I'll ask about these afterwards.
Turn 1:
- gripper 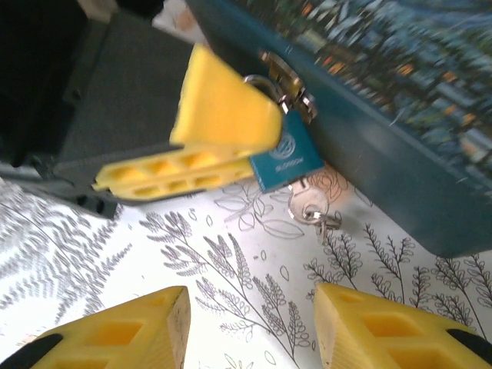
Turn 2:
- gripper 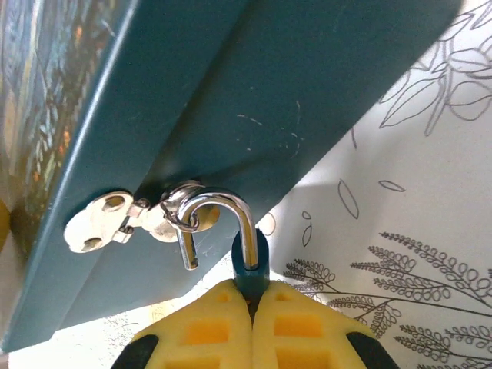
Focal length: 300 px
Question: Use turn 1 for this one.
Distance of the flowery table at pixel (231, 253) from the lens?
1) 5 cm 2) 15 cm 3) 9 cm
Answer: 2

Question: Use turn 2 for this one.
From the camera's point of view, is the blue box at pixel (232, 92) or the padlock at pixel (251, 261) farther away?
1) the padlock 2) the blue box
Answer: 1

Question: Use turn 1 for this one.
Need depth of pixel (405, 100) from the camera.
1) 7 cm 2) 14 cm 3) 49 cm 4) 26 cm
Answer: 1

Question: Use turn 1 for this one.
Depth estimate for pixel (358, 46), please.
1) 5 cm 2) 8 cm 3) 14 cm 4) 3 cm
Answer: 2

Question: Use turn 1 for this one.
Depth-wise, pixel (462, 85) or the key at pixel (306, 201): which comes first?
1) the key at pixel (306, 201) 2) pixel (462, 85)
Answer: 2

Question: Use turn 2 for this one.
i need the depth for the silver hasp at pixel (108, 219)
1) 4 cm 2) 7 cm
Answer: 2

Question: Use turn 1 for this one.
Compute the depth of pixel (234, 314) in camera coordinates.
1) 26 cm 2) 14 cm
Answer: 2

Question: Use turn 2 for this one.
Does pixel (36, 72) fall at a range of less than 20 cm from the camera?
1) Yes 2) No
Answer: 1

